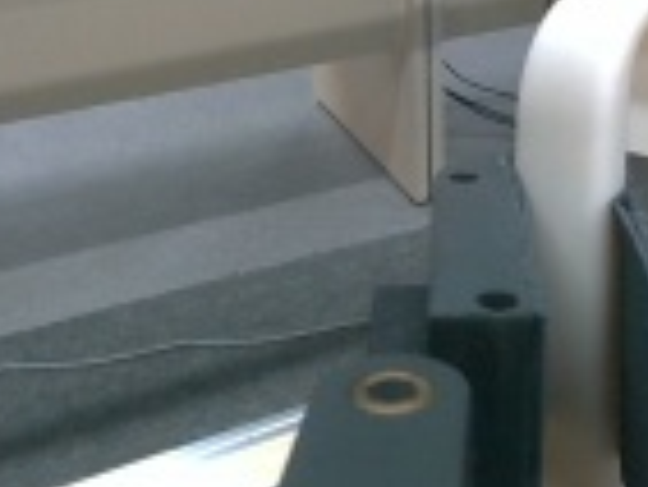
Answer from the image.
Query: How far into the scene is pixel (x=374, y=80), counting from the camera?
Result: 1.98 m.
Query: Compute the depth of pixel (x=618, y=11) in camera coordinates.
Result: 0.11 m.
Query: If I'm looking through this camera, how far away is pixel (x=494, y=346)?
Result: 0.08 m.
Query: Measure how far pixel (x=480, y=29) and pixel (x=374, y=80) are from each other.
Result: 0.29 m.
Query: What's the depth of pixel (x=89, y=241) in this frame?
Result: 1.92 m.
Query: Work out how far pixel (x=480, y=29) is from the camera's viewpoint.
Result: 1.76 m.
